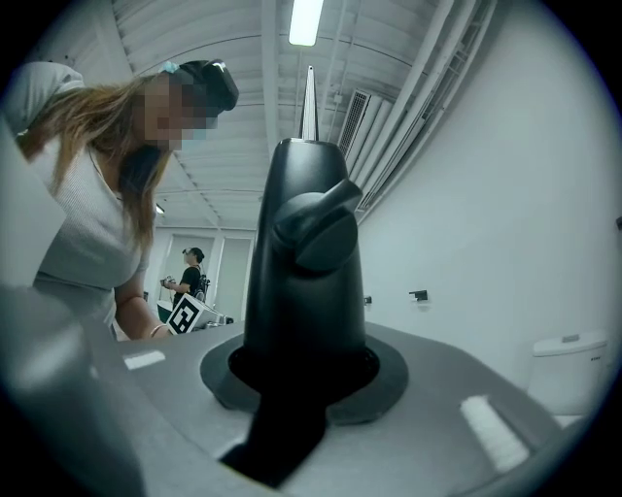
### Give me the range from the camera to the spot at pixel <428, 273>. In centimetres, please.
roughly 114.4 centimetres

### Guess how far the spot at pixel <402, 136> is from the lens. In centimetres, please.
roughly 106.6 centimetres

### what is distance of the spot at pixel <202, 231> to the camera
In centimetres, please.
roughly 331.9 centimetres

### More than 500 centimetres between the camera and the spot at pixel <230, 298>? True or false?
false

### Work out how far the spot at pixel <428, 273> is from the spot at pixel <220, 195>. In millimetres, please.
roughly 3331 millimetres

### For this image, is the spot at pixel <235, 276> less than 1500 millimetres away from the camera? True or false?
false

